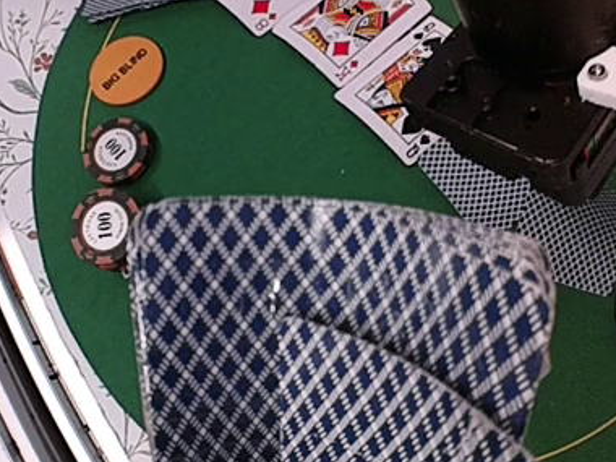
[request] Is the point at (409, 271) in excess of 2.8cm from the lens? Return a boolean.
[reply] True
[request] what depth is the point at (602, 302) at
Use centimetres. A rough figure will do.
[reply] 27cm.
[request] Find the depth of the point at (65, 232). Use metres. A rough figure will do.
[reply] 0.30m.
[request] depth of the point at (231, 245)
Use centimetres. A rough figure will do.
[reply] 7cm.
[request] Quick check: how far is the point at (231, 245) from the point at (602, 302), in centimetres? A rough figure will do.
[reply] 27cm.
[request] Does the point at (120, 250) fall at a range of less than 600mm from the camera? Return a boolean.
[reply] True
